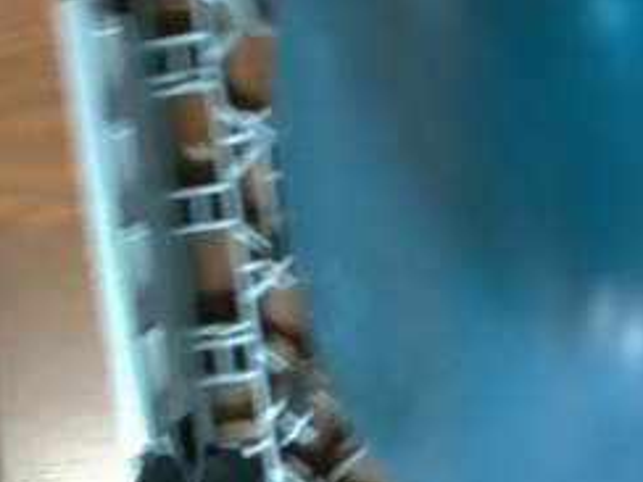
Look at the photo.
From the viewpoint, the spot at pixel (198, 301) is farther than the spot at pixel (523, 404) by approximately 8 inches.
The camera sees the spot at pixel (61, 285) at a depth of 15 inches.
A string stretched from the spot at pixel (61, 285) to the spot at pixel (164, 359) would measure 4 inches.
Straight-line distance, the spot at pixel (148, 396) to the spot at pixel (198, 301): 3 inches.
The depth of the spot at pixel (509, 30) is 6 inches.
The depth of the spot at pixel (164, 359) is 13 inches.
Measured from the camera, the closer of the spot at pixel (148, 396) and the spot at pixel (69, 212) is the spot at pixel (148, 396).
